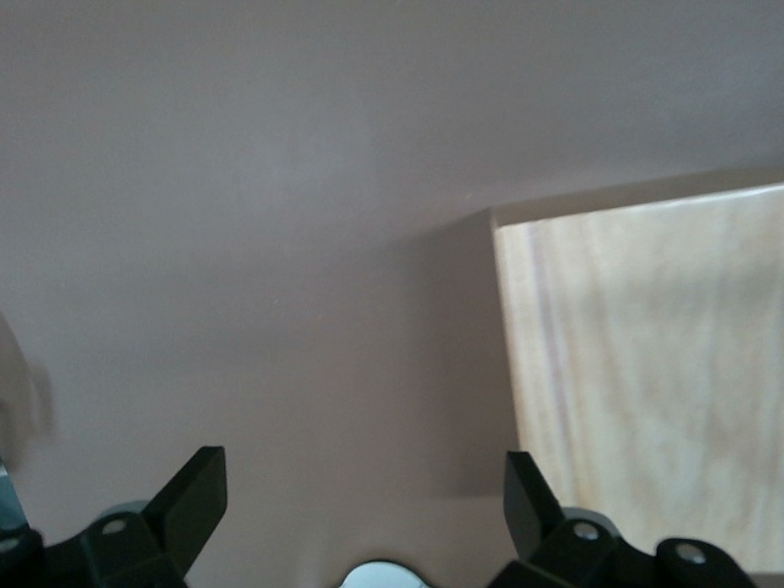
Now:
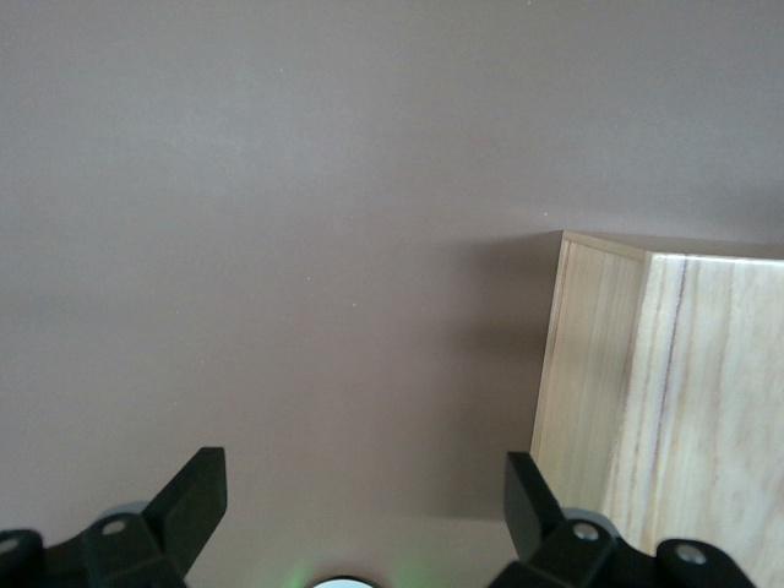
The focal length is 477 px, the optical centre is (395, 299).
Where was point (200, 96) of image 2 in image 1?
[156, 170]
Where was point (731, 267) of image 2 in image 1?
[583, 223]
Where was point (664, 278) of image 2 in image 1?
[517, 249]
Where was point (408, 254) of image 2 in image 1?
[355, 262]
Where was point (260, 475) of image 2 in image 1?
[284, 478]
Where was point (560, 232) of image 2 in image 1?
[487, 210]
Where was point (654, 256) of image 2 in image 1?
[499, 230]
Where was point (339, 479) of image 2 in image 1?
[350, 473]
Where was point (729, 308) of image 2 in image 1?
[593, 264]
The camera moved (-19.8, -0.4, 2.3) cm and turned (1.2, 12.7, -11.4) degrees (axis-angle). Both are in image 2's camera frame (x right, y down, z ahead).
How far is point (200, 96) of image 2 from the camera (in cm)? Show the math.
Match in image 1: (156, 170)
Lens distortion: small
With the camera's turn undone = (156, 170) rotated by (-1.2, -12.7, 11.4) degrees = (44, 100)
Shift in x = 44 − 200 = -156 px
Pixels from centre = 44 − 395 = -351 px
Depth = (focal length × move right − pixels from centre × move ahead) ÷ shift = (477 × (-19.8) − (-351) × 2.3) ÷ (-156) = (-9444.6 − (-807.3)) ÷ (-156) = -8637.3 ÷ (-156) = 55.4 cm
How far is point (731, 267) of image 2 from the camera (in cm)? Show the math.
Match in image 1: (583, 223)
Lens distortion: small
With the camera's turn undone = (583, 223) rotated by (-1.2, -12.7, 11.4) degrees = (479, 264)
Shift in x = 479 − 731 = -252 px
Pixels from centre = 479 − 395 = 84 px
Depth = (focal length × move right − pixels from centre × move ahead) ÷ shift = (477 × (-19.8) − 84 × 2.3) ÷ (-252) = (-9444.6 − 193.2) ÷ (-252) = -9637.8 ÷ (-252) = 38.2 cm
